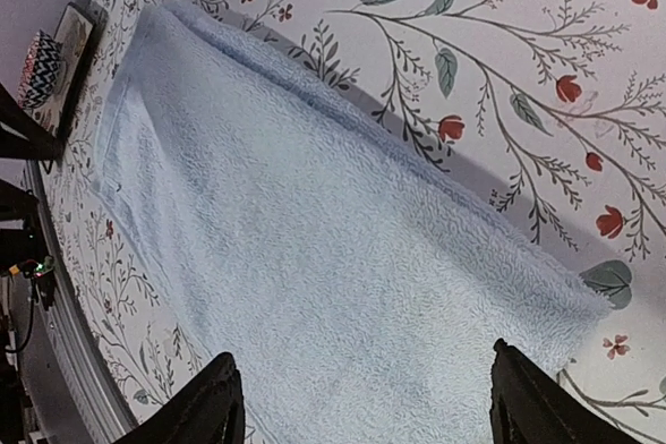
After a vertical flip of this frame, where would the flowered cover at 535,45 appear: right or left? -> right
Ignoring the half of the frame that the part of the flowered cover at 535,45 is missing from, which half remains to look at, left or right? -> right
